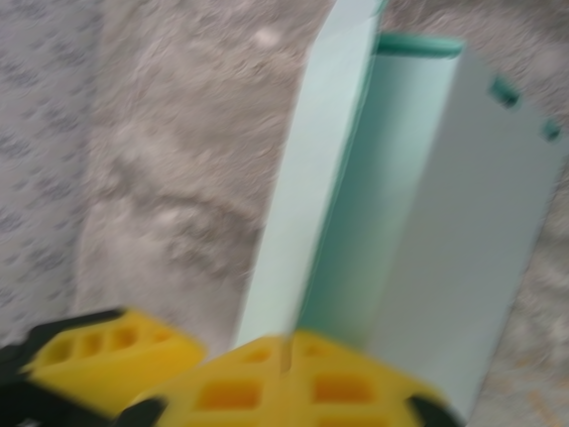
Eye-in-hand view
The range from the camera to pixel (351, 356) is 7.9 cm.
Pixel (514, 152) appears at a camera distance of 12.0 cm.
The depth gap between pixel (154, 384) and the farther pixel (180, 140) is 22.1 cm.
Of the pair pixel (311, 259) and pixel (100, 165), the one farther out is pixel (100, 165).
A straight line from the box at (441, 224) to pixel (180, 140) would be 32.9 cm long.
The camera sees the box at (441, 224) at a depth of 10.3 cm.
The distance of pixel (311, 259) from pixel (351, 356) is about 2.1 cm.
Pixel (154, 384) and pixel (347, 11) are 15.9 cm apart.
